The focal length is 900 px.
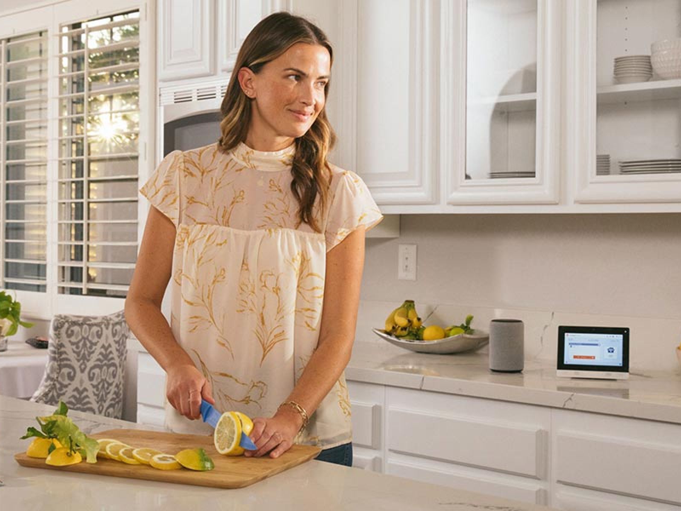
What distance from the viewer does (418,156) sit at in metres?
2.88

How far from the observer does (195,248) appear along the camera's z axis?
5.77ft

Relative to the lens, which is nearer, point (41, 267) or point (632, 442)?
point (632, 442)

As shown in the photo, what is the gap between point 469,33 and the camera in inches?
110

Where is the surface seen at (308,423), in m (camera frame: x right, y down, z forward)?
(-0.06, 0.32, 1.72)

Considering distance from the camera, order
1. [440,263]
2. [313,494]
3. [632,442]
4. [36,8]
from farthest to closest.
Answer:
[36,8] > [440,263] > [632,442] > [313,494]

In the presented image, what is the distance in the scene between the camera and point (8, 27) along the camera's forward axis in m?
4.77

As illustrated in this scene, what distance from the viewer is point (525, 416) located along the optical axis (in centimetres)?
235

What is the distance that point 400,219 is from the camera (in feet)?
10.8

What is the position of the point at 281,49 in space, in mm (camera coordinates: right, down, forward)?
(-111, -390, 1709)

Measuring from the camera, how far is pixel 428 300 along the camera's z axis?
3243mm

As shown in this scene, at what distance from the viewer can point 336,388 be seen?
5.74ft

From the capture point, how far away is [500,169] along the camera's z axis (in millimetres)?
2724

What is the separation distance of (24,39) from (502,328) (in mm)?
3326

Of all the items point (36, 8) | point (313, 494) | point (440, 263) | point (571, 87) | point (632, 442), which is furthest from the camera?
point (36, 8)

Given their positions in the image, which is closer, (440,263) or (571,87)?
(571,87)

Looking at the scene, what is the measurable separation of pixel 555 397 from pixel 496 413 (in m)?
0.18

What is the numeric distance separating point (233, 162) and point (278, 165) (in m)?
0.09

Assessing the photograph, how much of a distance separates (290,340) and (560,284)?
1452 mm

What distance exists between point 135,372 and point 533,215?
211cm

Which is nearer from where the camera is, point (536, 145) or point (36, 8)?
point (536, 145)

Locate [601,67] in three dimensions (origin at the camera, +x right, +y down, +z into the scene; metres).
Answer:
(0.73, -0.53, 2.54)

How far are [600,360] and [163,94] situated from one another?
1.88 metres
